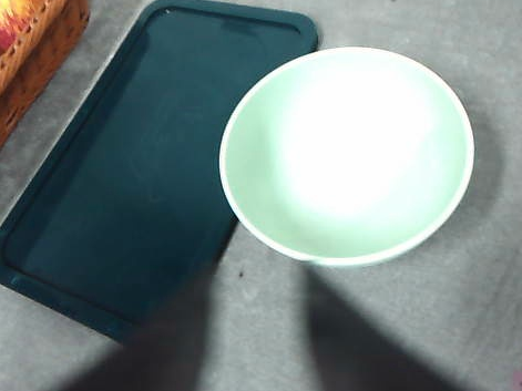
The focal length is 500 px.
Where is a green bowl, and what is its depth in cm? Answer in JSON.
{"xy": [347, 148], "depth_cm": 34.0}
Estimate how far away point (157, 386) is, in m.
0.073
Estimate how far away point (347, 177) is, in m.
0.329
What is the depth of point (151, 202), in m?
0.348
